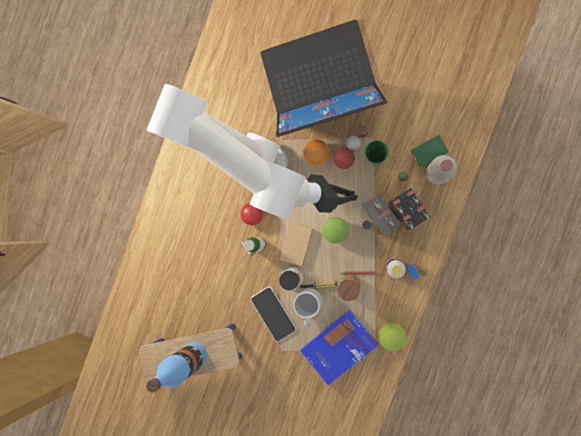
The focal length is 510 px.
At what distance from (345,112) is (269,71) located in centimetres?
33.8

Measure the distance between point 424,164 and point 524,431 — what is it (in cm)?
128.8

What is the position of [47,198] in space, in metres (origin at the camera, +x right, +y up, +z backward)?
(-1.147, 0.092, -2.398)

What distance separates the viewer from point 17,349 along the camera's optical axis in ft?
7.881

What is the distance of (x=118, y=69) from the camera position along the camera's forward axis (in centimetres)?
236.1

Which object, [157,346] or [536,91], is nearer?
[157,346]

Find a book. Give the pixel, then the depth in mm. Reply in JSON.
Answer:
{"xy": [339, 347], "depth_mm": 1514}

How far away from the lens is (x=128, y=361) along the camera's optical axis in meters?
1.646

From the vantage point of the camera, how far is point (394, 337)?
4.751ft

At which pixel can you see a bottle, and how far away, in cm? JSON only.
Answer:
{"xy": [254, 244], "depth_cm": 146.1}

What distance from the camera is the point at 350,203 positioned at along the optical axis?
1548 mm

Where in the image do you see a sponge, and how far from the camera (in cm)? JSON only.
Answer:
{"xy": [429, 151], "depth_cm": 149.1}

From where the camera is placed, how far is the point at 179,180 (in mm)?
1635

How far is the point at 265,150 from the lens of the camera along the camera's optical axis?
4.611 feet

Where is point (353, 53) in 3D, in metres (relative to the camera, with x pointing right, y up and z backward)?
(0.192, 0.502, -1.547)

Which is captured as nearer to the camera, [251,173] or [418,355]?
[251,173]

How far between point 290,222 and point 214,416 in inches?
25.83

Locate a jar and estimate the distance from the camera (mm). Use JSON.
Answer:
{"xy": [349, 287], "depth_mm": 1394}

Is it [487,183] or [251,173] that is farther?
[487,183]

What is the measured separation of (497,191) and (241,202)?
3.689 feet

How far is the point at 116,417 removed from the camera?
1647 mm
